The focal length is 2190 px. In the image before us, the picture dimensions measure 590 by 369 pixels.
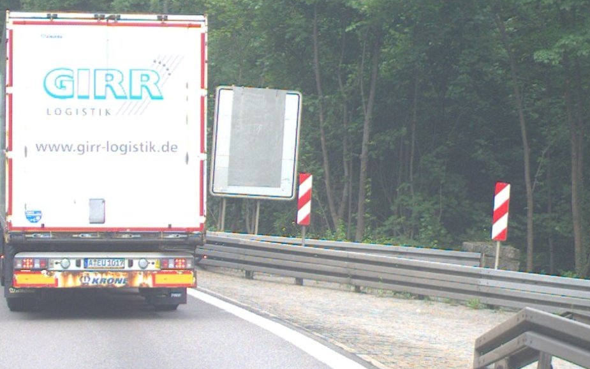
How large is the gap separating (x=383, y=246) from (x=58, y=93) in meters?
21.5

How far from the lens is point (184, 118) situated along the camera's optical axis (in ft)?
88.9

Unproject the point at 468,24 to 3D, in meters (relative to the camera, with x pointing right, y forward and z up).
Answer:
(3.90, 49.30, 3.57)

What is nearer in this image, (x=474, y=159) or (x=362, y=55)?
(x=362, y=55)

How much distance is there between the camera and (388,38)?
175 ft

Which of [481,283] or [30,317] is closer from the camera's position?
[30,317]

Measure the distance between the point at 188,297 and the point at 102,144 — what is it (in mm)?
3408

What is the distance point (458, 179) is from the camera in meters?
61.2

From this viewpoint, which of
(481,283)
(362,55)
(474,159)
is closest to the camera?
(481,283)

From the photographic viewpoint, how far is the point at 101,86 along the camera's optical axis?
26955 mm

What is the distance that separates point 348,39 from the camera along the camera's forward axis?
60.5 m

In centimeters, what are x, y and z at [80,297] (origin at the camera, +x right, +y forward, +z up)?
(-266, 2706, -138)

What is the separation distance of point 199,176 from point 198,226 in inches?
24.4

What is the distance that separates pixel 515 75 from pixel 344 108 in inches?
180

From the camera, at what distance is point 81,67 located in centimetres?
2694

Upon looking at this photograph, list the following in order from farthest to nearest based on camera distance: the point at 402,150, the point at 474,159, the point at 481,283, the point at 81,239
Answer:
the point at 474,159, the point at 402,150, the point at 481,283, the point at 81,239

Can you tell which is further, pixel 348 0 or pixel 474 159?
pixel 474 159

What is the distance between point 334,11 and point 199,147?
3227 cm

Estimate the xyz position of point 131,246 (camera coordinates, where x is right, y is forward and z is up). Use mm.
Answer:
(-2304, 30682, -872)

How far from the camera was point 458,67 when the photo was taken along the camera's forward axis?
58.6 metres

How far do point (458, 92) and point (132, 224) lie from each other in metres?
40.0

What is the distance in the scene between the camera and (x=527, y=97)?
59.5 meters

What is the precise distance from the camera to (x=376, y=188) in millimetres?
57958
